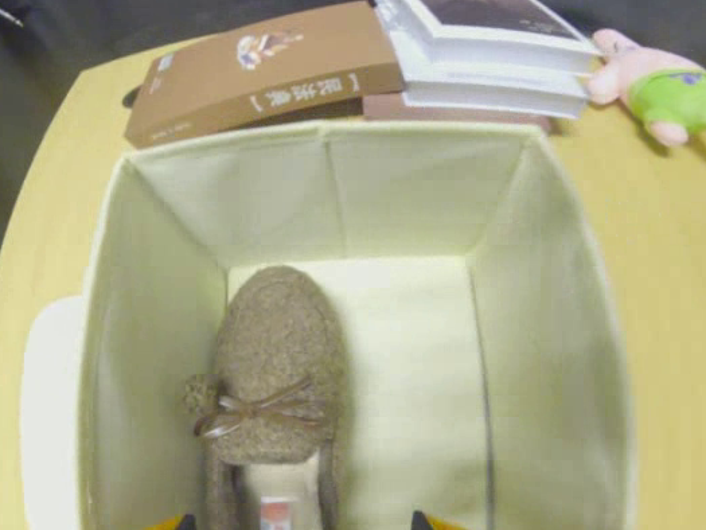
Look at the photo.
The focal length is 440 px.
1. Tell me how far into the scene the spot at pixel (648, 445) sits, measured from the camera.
26.0 cm
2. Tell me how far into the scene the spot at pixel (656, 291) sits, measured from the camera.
32.6 cm
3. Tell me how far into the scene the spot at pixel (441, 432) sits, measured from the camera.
27.3 cm
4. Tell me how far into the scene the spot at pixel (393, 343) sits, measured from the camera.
30.8 cm
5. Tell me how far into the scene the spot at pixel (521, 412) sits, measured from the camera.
22.3 cm
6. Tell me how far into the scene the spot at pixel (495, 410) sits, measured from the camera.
26.7 cm
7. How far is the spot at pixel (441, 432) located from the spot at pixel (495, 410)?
4.1 cm
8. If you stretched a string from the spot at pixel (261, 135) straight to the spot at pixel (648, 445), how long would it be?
35.5 cm
